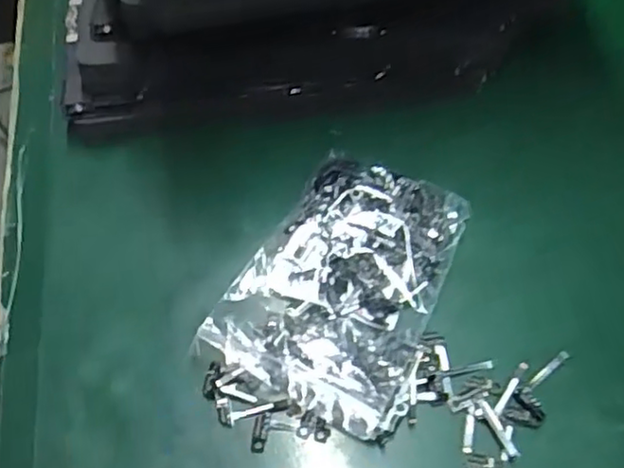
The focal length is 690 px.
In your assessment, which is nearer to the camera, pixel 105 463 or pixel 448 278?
pixel 105 463

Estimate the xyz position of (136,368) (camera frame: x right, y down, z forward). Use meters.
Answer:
(-0.088, 0.067, 0.342)

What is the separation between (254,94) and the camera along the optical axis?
40.1 centimetres

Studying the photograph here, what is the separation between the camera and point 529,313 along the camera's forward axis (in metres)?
0.36

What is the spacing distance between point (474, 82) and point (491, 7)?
4.9 cm

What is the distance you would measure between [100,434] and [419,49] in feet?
0.87

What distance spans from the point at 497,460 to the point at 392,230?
123 mm

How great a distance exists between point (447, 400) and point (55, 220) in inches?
9.17

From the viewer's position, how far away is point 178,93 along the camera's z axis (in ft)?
1.28

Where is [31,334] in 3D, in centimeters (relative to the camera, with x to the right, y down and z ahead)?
(-14.6, 5.3, 35.1)

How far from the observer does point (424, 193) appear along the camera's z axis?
38.0cm

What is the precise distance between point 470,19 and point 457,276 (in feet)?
0.46

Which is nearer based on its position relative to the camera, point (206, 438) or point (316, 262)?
point (206, 438)

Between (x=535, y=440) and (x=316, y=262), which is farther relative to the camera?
(x=316, y=262)

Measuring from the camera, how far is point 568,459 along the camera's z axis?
32.4 centimetres

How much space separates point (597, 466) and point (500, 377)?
57 mm

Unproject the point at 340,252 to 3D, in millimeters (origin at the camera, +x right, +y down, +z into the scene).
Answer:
(15, 10, 363)

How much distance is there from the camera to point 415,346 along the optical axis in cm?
34.5

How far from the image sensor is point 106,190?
38.9cm

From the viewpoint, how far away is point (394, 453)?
0.33 m

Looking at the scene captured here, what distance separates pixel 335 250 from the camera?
363mm
